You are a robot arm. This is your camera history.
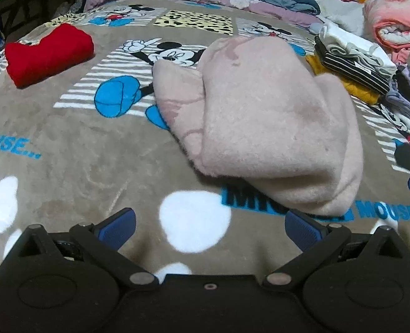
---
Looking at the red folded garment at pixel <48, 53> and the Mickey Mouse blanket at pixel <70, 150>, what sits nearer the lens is the Mickey Mouse blanket.
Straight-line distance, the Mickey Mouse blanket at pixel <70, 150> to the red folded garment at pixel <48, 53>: 274 mm.
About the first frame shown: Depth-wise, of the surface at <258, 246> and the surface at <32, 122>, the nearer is the surface at <258, 246>.
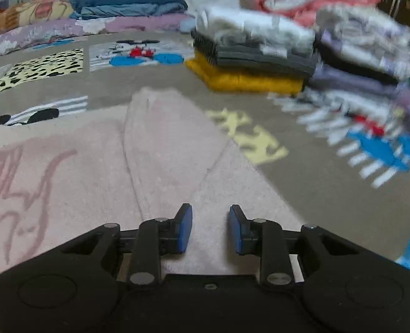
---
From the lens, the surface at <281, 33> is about 351 mm away.
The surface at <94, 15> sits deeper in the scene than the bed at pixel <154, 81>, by 405 mm.
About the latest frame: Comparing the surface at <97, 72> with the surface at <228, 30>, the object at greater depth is the surface at <97, 72>.
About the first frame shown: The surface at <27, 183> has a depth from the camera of 211 mm.
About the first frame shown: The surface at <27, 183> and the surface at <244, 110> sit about 255 mm from each other.
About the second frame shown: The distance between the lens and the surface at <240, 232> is 102 mm.
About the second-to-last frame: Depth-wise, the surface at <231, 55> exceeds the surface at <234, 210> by 38 mm.
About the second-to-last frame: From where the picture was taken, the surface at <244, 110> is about 214 mm away.
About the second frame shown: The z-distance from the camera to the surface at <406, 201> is 210 mm.
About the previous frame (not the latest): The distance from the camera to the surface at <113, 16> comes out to 691 mm.
